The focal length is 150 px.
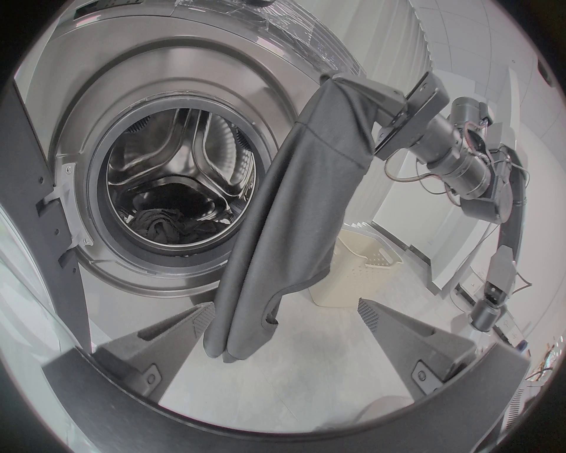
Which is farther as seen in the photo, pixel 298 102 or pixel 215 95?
pixel 298 102

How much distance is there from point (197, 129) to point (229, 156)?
0.478ft

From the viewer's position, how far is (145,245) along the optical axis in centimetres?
25.4

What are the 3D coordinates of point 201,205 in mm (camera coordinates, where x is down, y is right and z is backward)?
(-78, -305, -536)

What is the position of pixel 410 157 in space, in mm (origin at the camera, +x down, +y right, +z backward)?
(-988, 1844, -1691)

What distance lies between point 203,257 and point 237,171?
0.358 metres

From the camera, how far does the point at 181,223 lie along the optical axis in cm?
38.2

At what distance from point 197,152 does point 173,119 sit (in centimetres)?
12.1

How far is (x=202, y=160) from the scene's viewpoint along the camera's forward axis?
1.399 feet

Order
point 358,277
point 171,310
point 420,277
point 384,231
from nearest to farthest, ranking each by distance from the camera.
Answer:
point 171,310
point 358,277
point 420,277
point 384,231

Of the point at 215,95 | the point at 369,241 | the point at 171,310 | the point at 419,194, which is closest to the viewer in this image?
the point at 215,95

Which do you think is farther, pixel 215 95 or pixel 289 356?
pixel 289 356

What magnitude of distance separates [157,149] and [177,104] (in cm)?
30.6

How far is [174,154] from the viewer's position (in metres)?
0.364

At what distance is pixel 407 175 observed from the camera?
69.94 inches

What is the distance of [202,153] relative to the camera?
1.359 feet

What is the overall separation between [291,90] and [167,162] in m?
0.394

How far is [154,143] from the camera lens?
31.5 cm

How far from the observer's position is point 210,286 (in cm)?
34.6

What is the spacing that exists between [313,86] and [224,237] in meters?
0.368

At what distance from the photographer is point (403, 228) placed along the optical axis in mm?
1936

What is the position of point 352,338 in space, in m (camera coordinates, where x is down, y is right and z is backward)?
(0.516, 0.323, -0.570)
